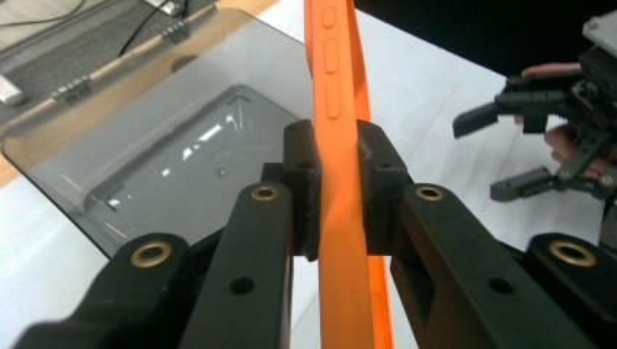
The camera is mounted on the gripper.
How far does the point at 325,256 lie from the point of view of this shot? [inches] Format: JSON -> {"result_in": 3.3}
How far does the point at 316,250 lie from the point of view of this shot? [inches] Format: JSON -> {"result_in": 3.5}
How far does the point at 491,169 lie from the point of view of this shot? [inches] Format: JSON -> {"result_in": 14.1}
